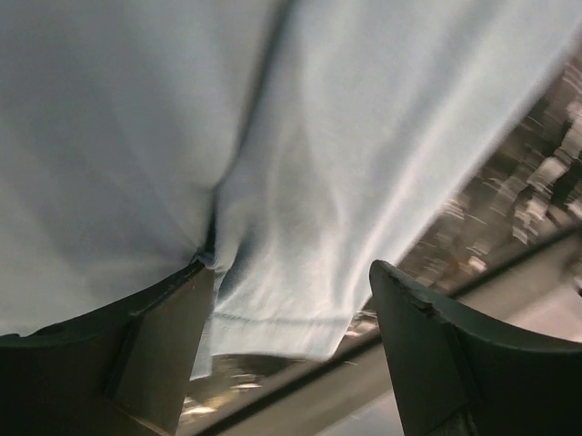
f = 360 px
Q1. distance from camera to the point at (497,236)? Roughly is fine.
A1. 25 centimeters

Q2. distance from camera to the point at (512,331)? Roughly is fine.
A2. 8 centimeters

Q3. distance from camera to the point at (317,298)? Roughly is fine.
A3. 20 centimeters

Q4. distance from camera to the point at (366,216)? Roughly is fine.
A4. 17 centimeters

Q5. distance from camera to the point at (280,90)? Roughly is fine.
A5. 11 centimeters

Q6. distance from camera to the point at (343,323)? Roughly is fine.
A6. 23 centimeters

